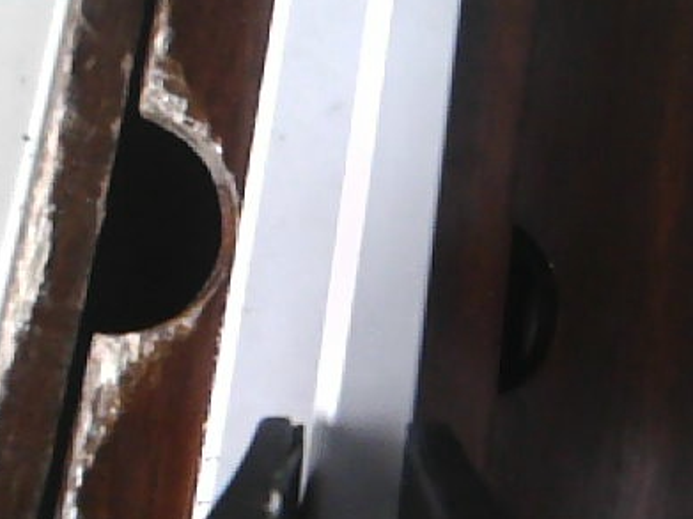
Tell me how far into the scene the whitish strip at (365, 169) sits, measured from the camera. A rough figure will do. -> 4 inches
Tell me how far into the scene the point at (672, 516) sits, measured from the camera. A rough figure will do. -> 8 inches
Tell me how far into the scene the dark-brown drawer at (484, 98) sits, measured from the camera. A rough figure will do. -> 8 inches
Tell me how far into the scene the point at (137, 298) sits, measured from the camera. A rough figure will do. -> 6 inches
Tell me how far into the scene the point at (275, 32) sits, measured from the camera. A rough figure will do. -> 6 inches
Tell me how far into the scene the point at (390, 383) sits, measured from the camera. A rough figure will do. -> 4 inches
